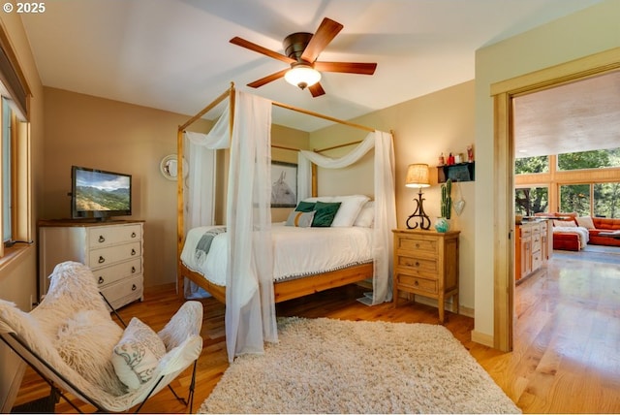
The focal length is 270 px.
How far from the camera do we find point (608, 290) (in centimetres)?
369

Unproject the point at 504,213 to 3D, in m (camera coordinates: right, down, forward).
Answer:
(1.54, 0.05, 2.17)

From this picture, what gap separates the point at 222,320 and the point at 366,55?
2851 mm

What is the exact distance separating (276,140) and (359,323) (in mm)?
3102

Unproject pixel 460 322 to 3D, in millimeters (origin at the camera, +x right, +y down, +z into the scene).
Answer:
(1492, 1137, 2719)

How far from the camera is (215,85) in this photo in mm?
3008

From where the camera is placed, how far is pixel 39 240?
265 centimetres

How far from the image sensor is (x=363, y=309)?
3.03 meters

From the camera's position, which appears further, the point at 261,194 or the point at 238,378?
the point at 261,194

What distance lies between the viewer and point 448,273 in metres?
2.81

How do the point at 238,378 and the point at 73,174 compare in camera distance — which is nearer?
the point at 238,378

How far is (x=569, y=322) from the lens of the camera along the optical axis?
269cm

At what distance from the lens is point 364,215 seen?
3.52 m

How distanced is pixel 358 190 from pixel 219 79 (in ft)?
7.61

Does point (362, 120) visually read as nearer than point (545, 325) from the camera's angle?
No

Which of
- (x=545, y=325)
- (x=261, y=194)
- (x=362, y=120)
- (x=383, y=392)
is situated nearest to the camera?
(x=383, y=392)

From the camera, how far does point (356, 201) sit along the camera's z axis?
3.62 m

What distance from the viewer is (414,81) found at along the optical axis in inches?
116

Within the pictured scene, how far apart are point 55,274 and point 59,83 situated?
8.72 ft

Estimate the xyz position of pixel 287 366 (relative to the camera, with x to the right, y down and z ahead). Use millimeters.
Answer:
(-160, 1114, 1931)

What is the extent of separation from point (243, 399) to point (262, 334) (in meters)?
0.55

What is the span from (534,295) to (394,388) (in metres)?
3.01

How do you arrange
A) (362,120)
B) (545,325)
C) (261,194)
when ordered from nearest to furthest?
(261,194), (545,325), (362,120)
